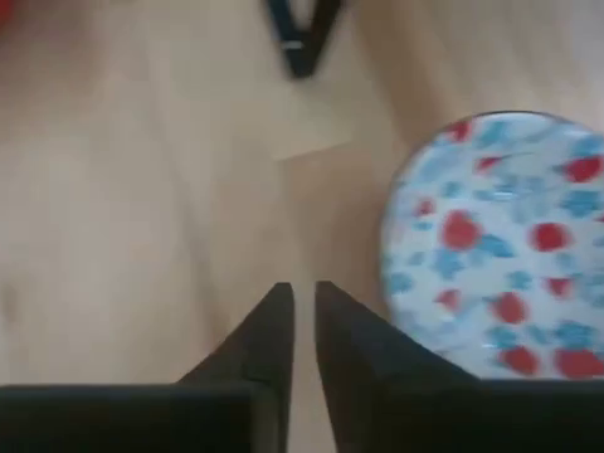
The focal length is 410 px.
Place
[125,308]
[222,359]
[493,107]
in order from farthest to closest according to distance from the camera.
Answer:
[493,107]
[125,308]
[222,359]

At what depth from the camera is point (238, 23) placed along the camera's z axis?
0.707 ft

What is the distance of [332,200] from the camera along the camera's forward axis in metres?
0.20

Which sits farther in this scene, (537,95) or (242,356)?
(537,95)

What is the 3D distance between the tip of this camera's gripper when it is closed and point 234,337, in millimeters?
40

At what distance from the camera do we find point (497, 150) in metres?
0.17

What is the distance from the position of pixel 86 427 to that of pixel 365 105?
208 millimetres

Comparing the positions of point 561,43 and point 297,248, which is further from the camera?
point 561,43

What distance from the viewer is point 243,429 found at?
3.5 cm

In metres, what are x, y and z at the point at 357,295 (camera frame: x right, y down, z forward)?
(0.026, 0.033, 0.197)

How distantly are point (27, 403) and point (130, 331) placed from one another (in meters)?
0.16

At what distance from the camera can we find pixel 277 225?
7.75 inches

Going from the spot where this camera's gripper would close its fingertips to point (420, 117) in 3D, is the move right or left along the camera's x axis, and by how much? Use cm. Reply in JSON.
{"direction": "right", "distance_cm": 6.1}

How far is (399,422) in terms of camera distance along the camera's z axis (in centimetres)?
5.8

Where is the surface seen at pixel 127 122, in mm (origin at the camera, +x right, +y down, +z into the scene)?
(-86, -51, 194)

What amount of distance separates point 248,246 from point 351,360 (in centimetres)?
12.2

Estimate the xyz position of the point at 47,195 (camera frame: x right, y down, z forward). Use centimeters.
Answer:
(-11.9, -1.4, 18.1)

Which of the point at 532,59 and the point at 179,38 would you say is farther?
the point at 532,59

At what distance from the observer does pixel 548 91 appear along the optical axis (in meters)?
0.24

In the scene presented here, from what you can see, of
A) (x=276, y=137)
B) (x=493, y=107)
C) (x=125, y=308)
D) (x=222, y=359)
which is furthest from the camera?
(x=493, y=107)

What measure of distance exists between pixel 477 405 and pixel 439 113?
0.21 metres

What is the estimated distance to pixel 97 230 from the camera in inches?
7.16

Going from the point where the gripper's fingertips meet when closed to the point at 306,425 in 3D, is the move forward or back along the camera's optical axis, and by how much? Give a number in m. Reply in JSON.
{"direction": "forward", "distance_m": 0.071}

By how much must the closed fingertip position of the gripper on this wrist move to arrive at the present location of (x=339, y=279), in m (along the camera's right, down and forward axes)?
(0.016, 0.006, 0.087)

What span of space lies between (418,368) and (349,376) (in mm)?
17

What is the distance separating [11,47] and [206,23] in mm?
99

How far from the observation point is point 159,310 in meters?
0.18
